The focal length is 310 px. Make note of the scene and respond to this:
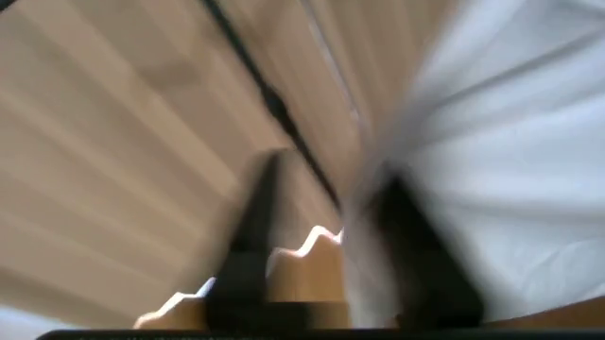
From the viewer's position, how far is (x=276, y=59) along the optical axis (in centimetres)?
68.0

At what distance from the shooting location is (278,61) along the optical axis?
684mm

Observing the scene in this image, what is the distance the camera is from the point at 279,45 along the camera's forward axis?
0.655 m

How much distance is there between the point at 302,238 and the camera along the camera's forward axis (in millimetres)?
1160

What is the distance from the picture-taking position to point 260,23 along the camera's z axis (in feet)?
2.031

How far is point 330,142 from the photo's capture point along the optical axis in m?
0.875

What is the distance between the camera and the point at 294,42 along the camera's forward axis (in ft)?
2.153

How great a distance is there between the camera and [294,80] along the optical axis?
723mm

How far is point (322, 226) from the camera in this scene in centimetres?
112.6
